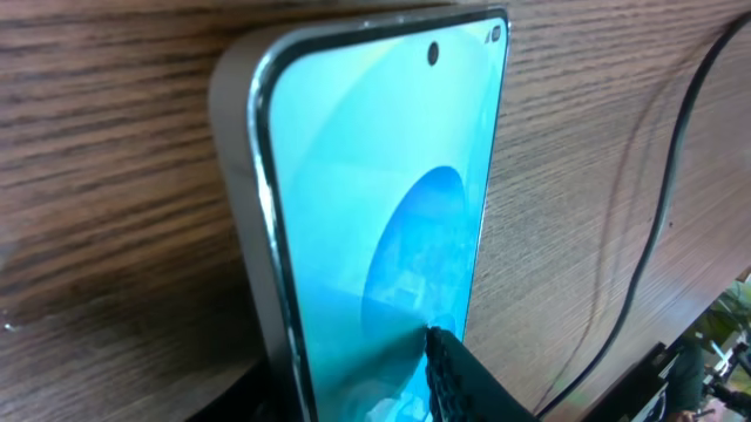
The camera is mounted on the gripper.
In the gripper's camera frame: up or down to point at the phone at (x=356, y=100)?
Up.
